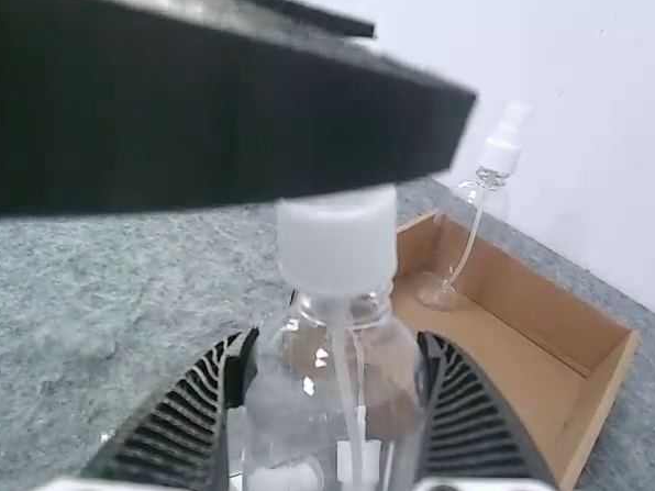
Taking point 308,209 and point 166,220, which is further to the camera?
point 166,220

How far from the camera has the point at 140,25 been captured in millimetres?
34

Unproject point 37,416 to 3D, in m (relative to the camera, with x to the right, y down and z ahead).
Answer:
(-0.129, 0.076, 0.225)

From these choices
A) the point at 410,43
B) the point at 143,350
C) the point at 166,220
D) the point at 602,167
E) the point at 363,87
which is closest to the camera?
the point at 363,87

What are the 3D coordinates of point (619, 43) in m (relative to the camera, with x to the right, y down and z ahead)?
(0.231, -0.160, 0.388)

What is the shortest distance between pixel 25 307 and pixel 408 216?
303 millimetres

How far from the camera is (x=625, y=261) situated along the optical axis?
433 mm

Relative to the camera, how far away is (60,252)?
12.14 inches

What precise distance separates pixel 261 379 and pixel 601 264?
426mm

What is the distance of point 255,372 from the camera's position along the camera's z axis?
0.380 feet

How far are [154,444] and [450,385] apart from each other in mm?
59

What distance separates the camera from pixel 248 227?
0.38m

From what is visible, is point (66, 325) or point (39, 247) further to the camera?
point (39, 247)

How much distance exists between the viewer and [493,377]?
12.30 inches

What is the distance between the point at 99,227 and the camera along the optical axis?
33.5 centimetres

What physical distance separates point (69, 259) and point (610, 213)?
0.42m

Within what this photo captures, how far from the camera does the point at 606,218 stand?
43.3 cm

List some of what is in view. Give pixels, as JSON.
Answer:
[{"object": "clear bottle", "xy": [332, 417]}]
